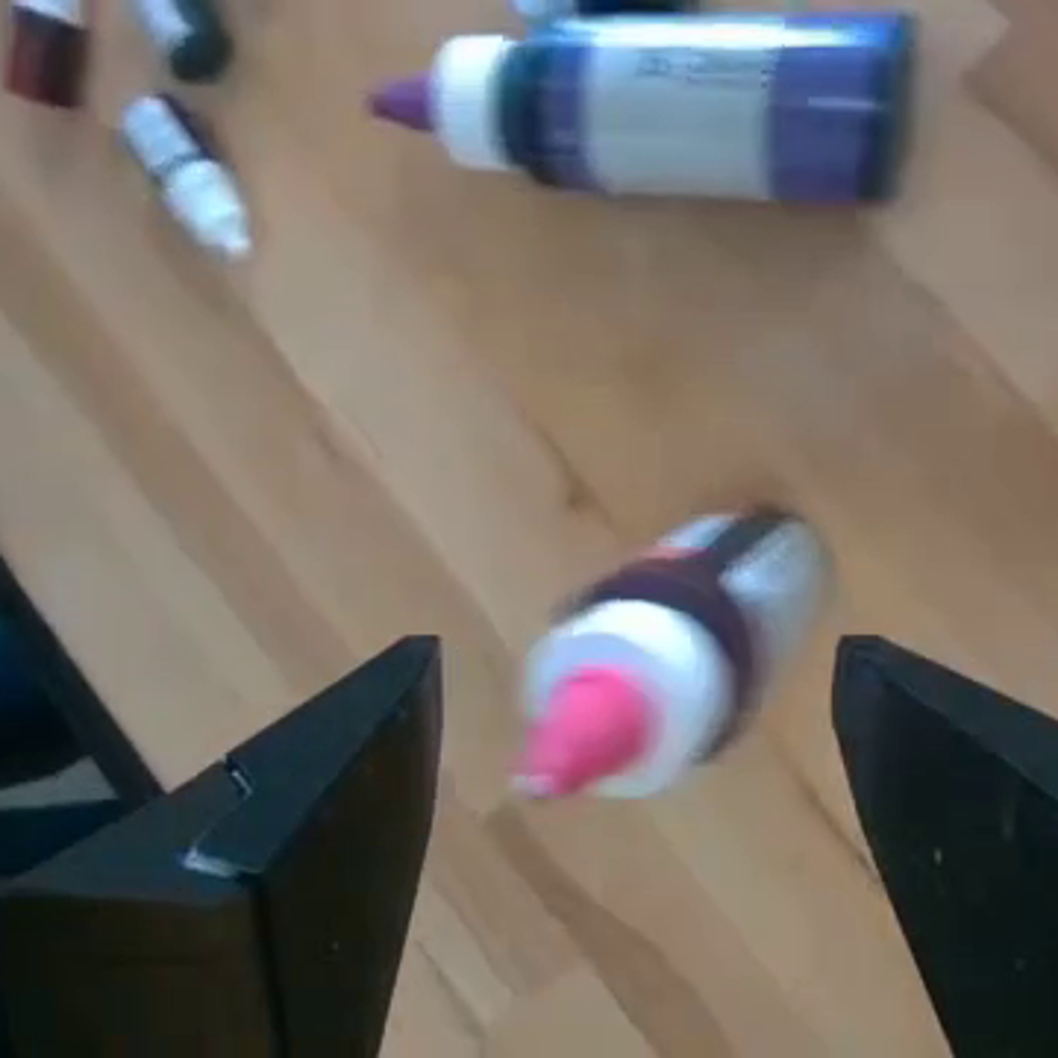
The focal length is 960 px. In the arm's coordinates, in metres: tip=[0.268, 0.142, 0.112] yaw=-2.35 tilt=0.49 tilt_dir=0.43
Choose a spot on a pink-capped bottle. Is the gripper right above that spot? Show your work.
Pink-capped bottle: at (659, 662)
Where the gripper would land: (856, 519)
Offset right in the picture ≈ -0.009 m
Offset up in the picture ≈ -0.005 m
Picture right, in the arm's axes = (cos(yaw), sin(yaw)) = (cos(-2.35), sin(-2.35)) = (-0.703, -0.711)
Picture up, in the arm's axes = (-sin(yaw), cos(yaw)) = (0.711, -0.703)
Move = offset right × picture right + offset up × picture up = -0.009 × (-0.703, -0.711) + (-0.005) × (0.711, -0.703) = (0.003, 0.010) m
Goal = tip + move = (0.268, 0.142) + (0.003, 0.010) = (0.271, 0.152) m
Length of the move = √(0.003² + 0.010²) = 0.010 m
Lined up (within 0.02 m)? 0.010 < 0.02, so yes
